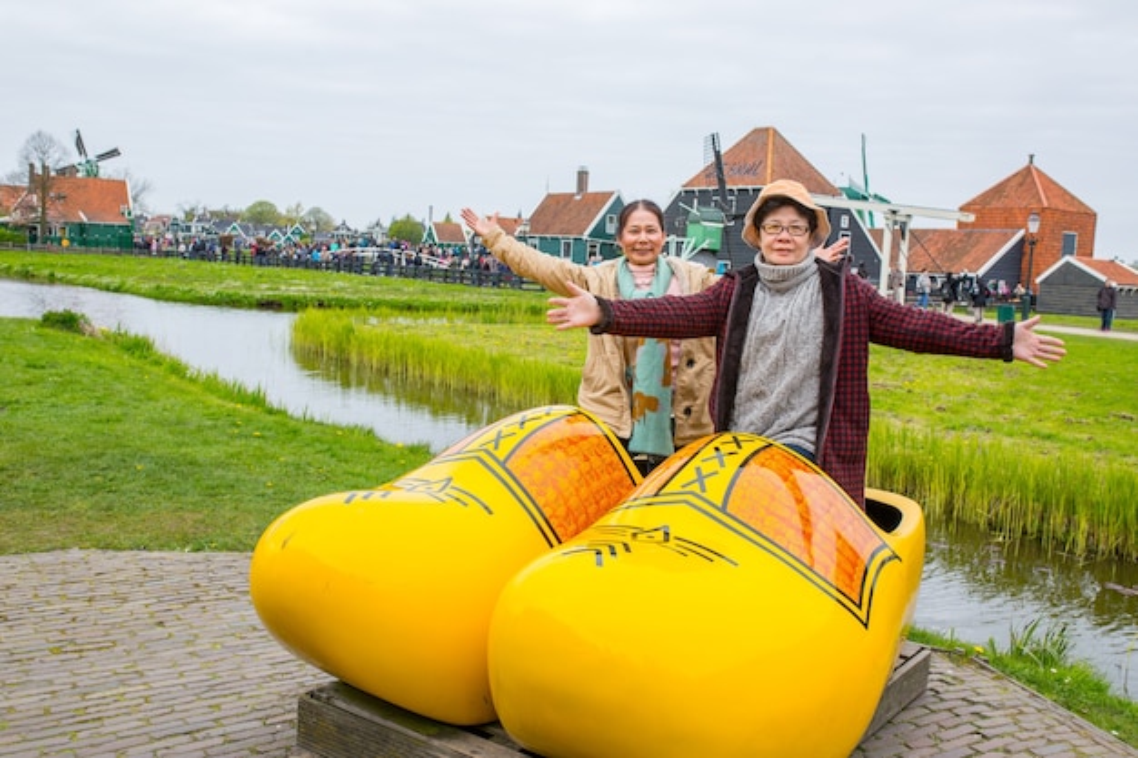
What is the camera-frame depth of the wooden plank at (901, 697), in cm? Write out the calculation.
Edges: (909, 641), (867, 739)
Physical span across the view ~ 30.6 cm
Span in pixels = sqrt((909 - 867)**2 + (739 - 641)**2) = 107 px
Focal length ~ 1070 px
Depth = focal length * physical span / span in pixels = 1070 * 30.6 / 107 = 306.0 cm
